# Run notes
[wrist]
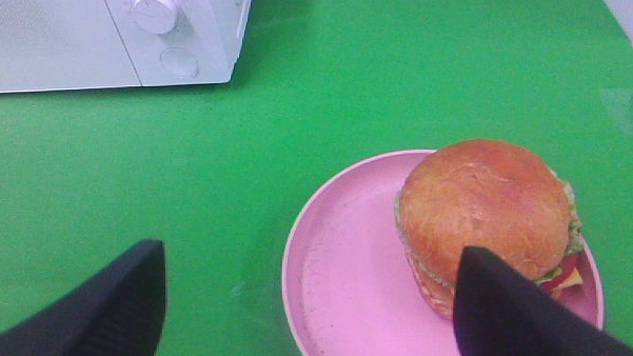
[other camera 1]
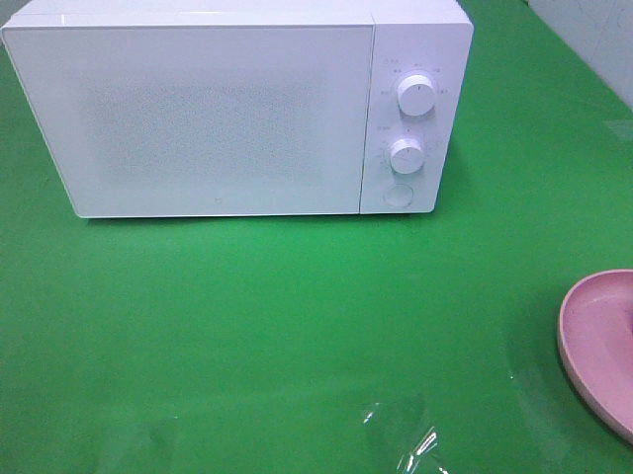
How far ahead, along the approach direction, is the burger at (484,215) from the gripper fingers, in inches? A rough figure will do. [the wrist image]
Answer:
6
